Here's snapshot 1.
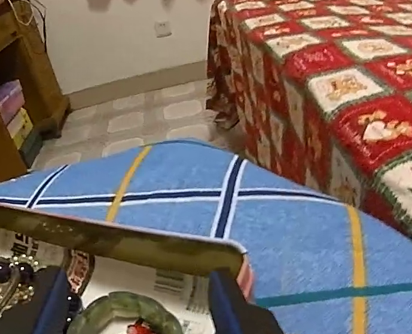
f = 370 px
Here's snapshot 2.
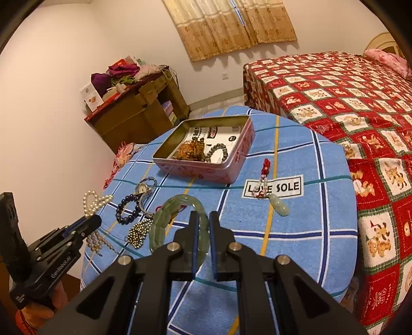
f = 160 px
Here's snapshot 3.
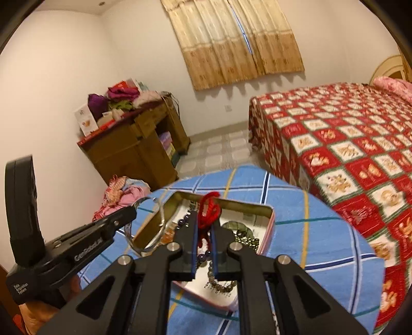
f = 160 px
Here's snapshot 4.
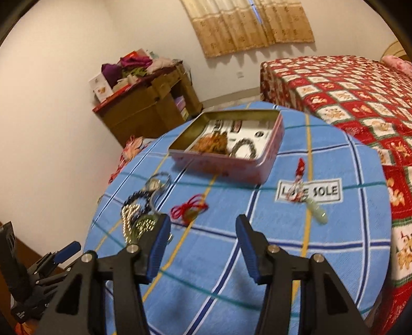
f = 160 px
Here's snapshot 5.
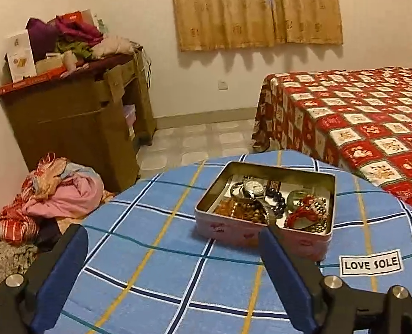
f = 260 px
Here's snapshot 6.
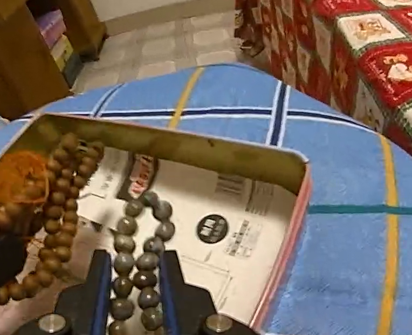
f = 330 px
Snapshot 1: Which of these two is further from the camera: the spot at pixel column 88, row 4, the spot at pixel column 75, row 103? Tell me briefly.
My answer is the spot at pixel column 75, row 103.

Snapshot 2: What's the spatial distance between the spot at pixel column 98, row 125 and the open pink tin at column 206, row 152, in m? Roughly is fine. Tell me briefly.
They're about 1.4 metres apart.

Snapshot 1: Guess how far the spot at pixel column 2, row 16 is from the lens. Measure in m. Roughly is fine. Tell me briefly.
Around 1.4 metres.

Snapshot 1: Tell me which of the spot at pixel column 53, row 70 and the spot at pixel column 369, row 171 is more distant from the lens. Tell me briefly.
The spot at pixel column 53, row 70 sits farther back.

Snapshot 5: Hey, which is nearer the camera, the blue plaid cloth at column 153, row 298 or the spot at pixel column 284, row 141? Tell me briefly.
The blue plaid cloth at column 153, row 298.

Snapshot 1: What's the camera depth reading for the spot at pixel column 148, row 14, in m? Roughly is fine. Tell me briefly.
The camera is 1.9 metres from the spot at pixel column 148, row 14.

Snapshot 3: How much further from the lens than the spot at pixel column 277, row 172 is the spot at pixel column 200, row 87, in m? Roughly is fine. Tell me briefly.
The spot at pixel column 200, row 87 is 1.0 metres farther back.

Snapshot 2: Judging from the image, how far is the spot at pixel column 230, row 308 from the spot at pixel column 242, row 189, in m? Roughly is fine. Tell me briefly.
I'd say 0.2 metres.

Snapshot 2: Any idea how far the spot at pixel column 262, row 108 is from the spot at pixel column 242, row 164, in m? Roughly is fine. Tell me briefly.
Looks like 0.8 metres.

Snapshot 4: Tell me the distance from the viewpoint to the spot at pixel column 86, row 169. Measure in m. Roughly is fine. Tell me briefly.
Approximately 1.0 metres.

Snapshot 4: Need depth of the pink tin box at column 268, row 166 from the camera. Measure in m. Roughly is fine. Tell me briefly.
Depth: 0.2 metres.

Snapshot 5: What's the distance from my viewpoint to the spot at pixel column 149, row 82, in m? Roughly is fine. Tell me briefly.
Approximately 2.2 metres.

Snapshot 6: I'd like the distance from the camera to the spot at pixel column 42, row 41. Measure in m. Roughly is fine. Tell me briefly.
That's 1.1 metres.

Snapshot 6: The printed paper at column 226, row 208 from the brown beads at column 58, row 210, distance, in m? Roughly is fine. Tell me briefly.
I'd say 0.1 metres.

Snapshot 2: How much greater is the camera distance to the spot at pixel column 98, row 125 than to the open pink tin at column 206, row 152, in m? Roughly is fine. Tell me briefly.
0.8 metres more distance.

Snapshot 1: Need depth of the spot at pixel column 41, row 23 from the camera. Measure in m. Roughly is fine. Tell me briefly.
The camera is 1.8 metres from the spot at pixel column 41, row 23.

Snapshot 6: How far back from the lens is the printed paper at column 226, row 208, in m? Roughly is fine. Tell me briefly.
Approximately 0.2 metres.

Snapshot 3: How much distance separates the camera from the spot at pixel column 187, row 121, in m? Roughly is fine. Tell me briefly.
The spot at pixel column 187, row 121 sits about 2.1 metres away.

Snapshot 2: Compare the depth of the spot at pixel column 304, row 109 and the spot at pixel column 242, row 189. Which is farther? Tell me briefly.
The spot at pixel column 304, row 109 is more distant.

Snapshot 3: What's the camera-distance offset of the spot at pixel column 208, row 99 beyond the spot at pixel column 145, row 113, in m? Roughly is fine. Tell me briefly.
Approximately 0.8 metres.

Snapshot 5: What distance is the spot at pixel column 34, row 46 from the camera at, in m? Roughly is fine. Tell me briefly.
It's roughly 1.0 metres from the lens.

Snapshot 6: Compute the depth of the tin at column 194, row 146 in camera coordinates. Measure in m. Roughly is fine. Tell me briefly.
I'd estimate 0.2 metres.

